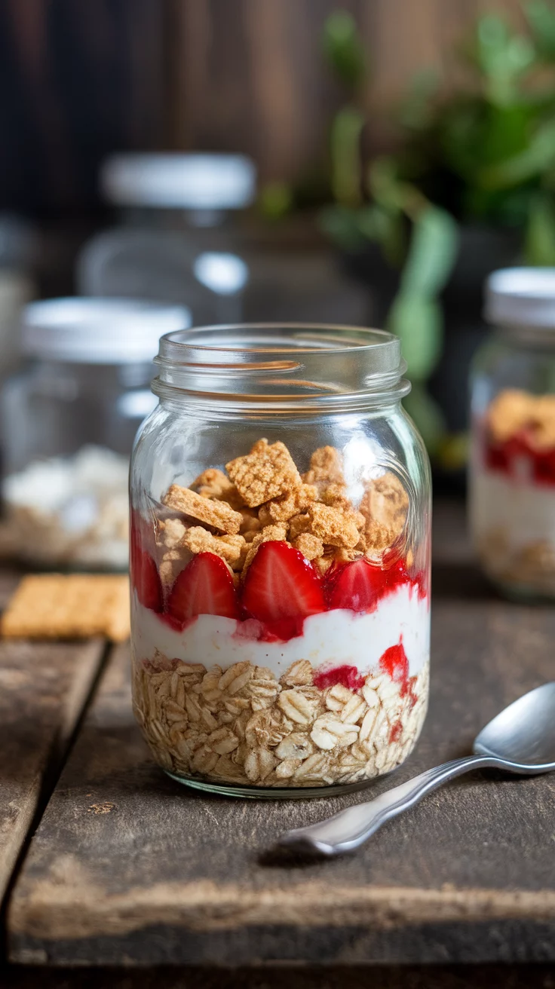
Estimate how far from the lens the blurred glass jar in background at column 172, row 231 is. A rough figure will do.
About 81 cm from the camera.
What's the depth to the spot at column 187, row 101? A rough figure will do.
The spot at column 187, row 101 sits about 84 cm away.
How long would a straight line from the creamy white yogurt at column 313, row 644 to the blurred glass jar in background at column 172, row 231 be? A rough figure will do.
approx 41 cm
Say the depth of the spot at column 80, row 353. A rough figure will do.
Approximately 66 cm.
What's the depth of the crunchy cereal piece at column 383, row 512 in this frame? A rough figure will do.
It's about 45 cm away.
